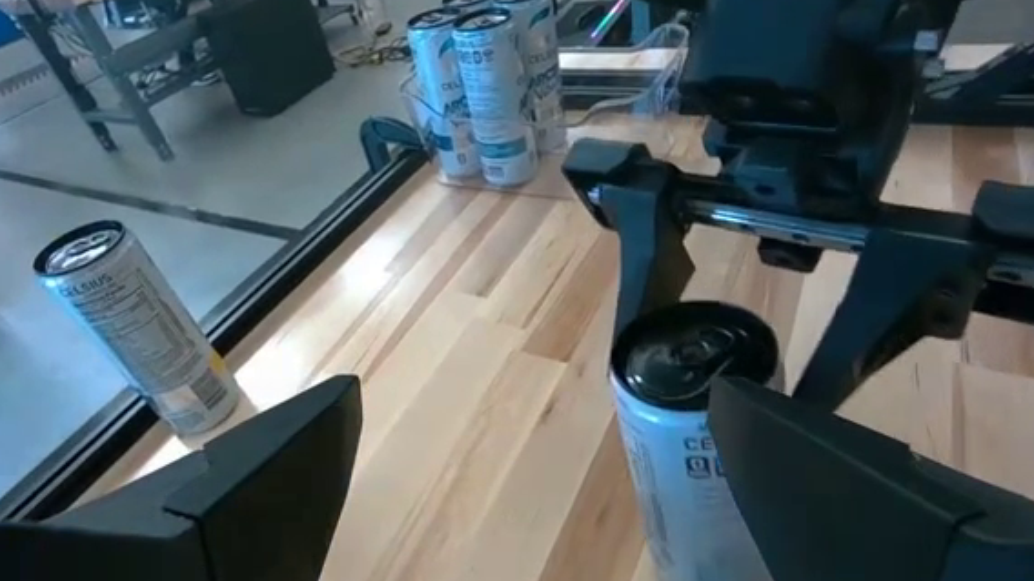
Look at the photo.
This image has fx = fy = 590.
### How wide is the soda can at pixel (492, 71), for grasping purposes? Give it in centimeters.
5.6 centimeters

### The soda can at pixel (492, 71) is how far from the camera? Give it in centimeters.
52.2 centimeters

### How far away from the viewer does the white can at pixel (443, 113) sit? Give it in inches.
23.0 inches

